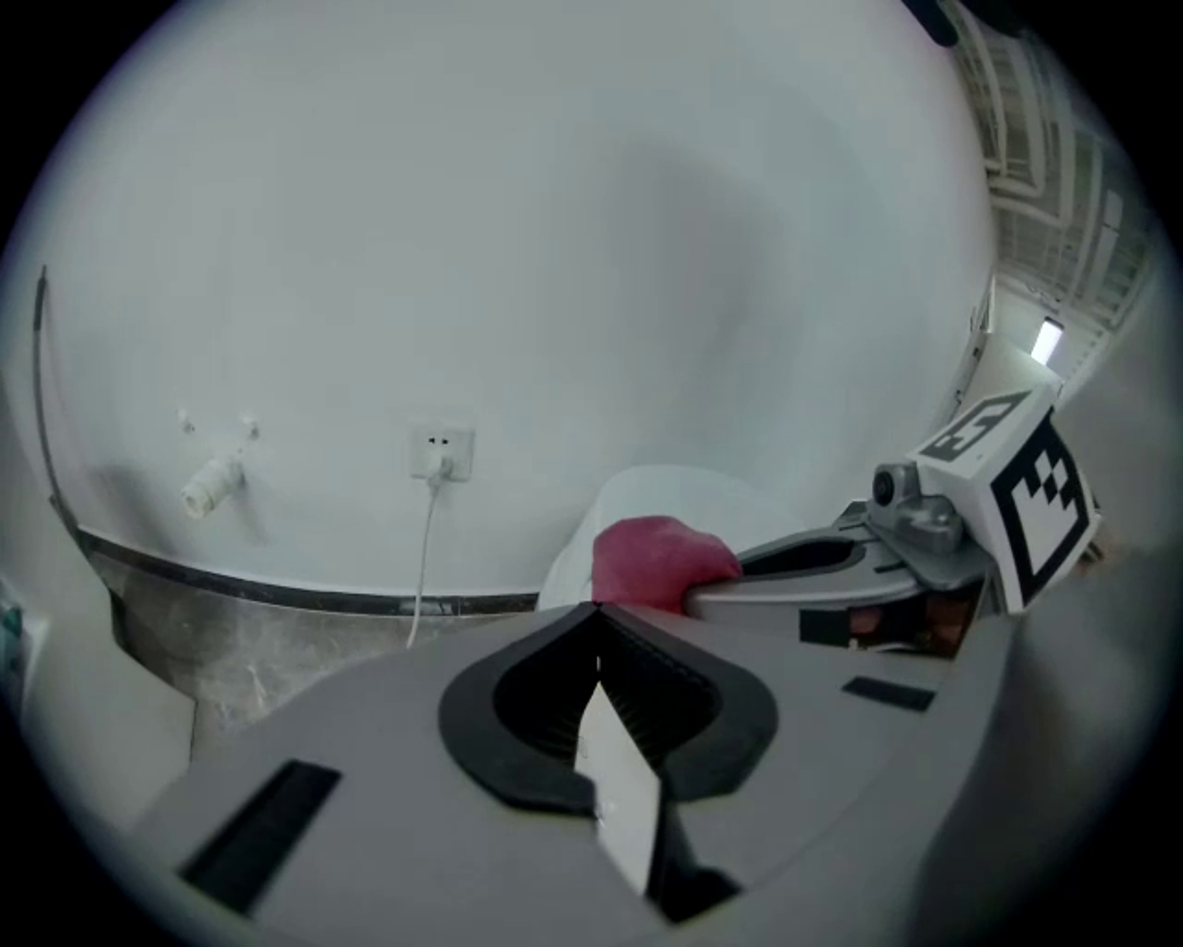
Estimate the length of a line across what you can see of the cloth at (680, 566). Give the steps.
Actual span ≈ 7.7 cm
Edges: (594, 553), (740, 575)
Span in the image = √((740 - 594)² + (575 - 553)²) = 148 px
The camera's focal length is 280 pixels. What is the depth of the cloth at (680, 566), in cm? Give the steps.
Distance from the camera = focal length × actual span / span in the image = 280 × 7.7 / 148 = 14.6 cm
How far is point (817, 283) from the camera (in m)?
0.35
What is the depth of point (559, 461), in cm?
41.4
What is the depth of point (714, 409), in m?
0.45
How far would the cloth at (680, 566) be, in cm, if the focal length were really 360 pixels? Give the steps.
Distance from the camera = focal length × actual span / span in the image = 360 × 7.7 / 148 = 18.7 cm
